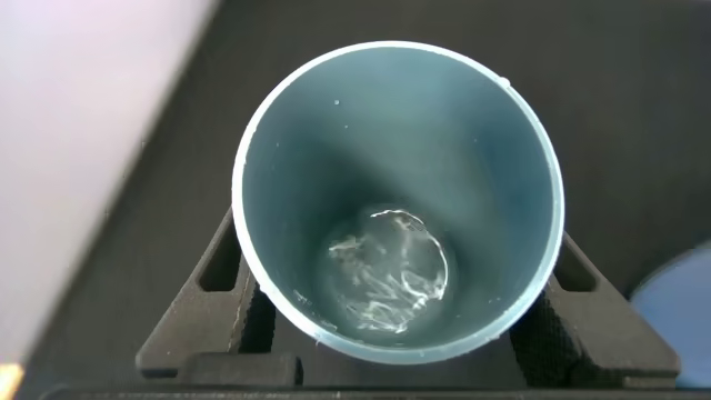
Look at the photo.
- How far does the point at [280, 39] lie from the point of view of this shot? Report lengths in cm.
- Approx. 33.1 cm.
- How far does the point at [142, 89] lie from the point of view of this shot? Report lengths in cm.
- Approx. 30.7 cm.
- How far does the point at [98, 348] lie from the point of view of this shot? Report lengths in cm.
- Approx. 23.5 cm.
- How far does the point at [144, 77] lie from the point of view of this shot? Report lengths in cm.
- Approx. 30.8 cm.
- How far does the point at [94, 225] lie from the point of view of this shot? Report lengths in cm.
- Approx. 27.3 cm.
